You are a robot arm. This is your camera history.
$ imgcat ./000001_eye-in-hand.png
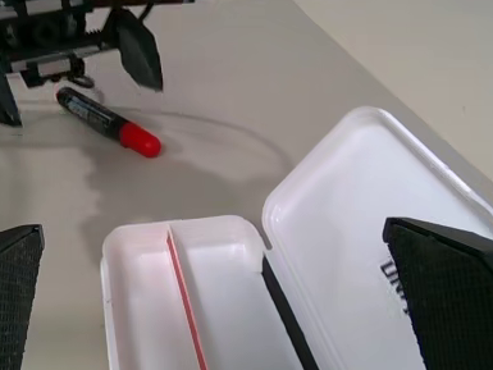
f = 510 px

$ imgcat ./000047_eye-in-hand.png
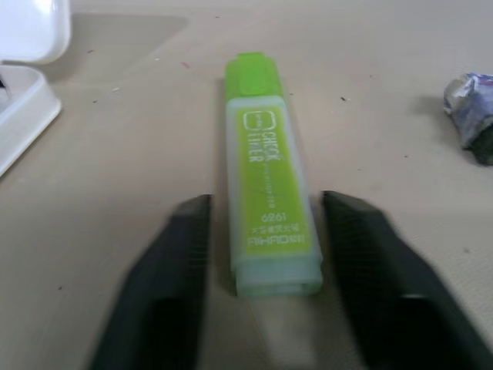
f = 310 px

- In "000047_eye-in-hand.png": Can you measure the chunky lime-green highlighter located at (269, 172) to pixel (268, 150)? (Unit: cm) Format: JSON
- {"answer_cm": 1.1}
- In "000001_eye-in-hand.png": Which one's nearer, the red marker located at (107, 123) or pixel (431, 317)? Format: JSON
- {"answer": "pixel (431, 317)"}
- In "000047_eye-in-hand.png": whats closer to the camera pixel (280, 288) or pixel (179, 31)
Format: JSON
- {"answer": "pixel (280, 288)"}
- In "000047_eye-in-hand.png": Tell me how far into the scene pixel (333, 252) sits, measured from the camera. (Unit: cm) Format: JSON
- {"answer_cm": 9.6}
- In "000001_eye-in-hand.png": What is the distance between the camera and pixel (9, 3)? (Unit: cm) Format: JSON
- {"answer_cm": 25.1}
